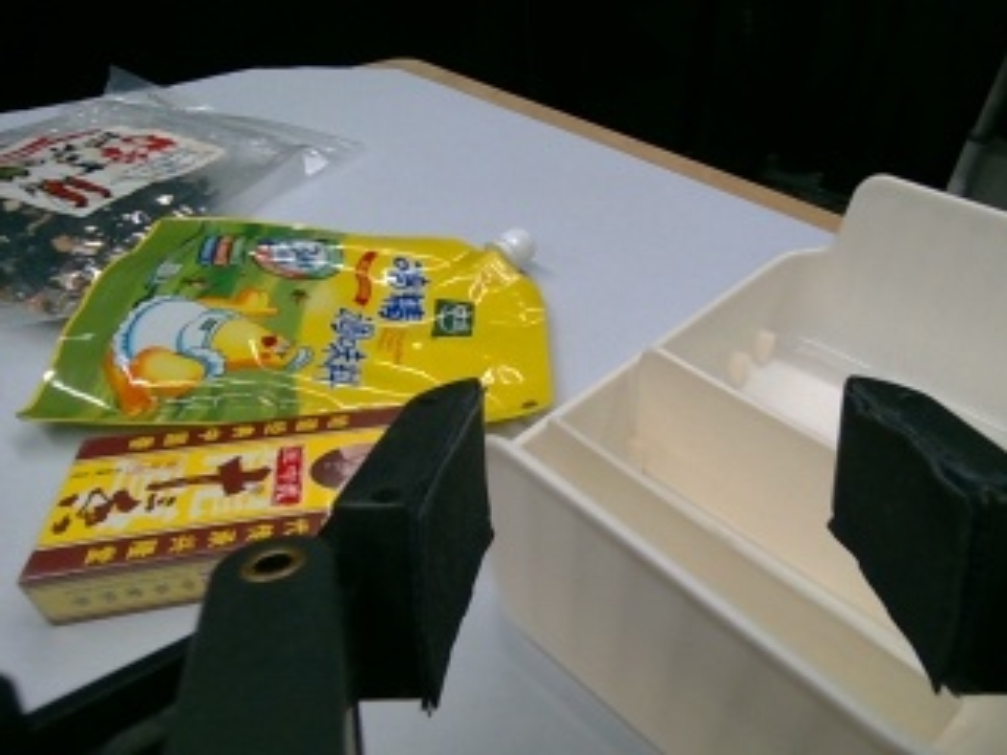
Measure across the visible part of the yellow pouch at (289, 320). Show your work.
Real size ~ 20.2 cm
Opposite edges: (70, 320), (545, 320)
Size in pixels = 545 - 70 = 475 px
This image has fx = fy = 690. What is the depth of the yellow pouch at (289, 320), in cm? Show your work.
Depth = focal length * real size / size in pixels = 690 * 20.2 / 475 = 29.3 cm
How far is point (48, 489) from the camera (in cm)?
24.5
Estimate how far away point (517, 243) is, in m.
0.366
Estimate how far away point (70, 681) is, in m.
0.194
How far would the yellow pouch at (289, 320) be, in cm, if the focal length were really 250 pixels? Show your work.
Depth = focal length * real size / size in pixels = 250 * 20.2 / 475 = 10.6 cm
